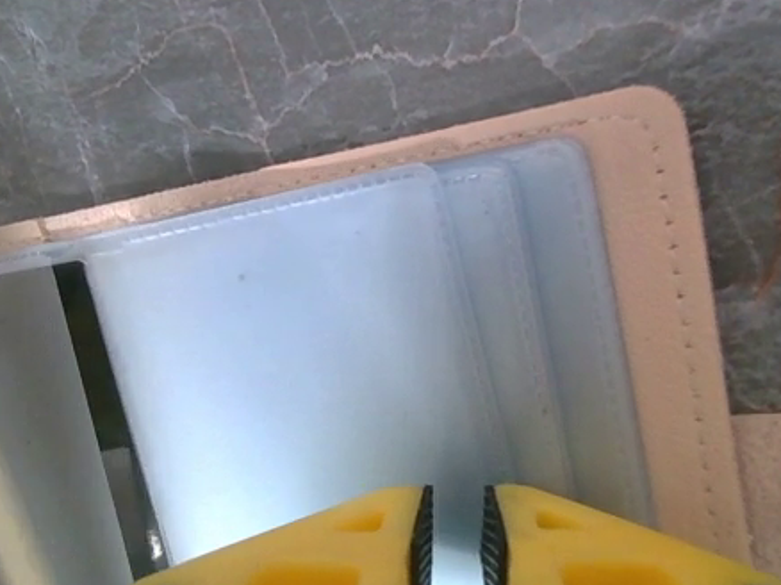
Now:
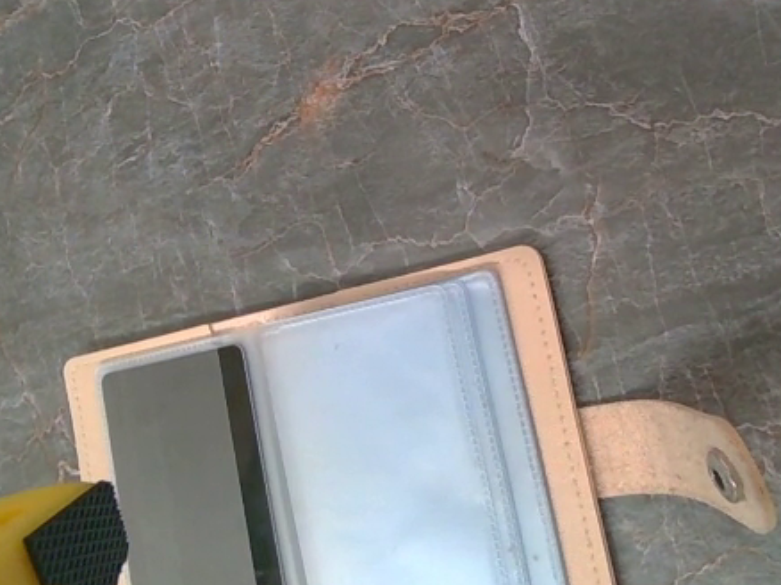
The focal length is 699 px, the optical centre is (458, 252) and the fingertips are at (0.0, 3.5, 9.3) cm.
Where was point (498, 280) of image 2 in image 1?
[585, 160]
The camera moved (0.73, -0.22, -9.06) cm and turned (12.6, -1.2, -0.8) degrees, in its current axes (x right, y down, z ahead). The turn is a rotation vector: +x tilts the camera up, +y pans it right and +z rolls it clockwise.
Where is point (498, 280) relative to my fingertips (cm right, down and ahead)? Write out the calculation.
Same point in image 1: (585, 160)
Lens distortion: small
Without the rotation = (585, 160) rotated by (-12.6, 1.2, 0.8) degrees = (600, 316)
Parallax in x = 600 - 498 = 102 px
Pixels from centre = 600 - 458 = 142 px
Depth = (focal length · move right - pixels from centre · move ahead) / parallax = (699 · 0.73 - 142 · (-9.06)) / 102 = (510.27 - (-1286.52)) / 102 = 1796.79 / 102 = 17.6 cm
Right of the camera = (x - centre x) · depth / focal length = (498 - 458) · 17.6 / 699 = 1.0 cm
Down from the camera = (y - centre y) · depth / focal length = (280 - 252) · 17.6 / 699 = 0.7 cm
From the fingertips = (right, down, depth) - fingertips = (1.0, 0.7, 17.6) - (0.0, 3.5, 9.3) = (1.0, -2.8, 8.3) cm
Between the fingers? no
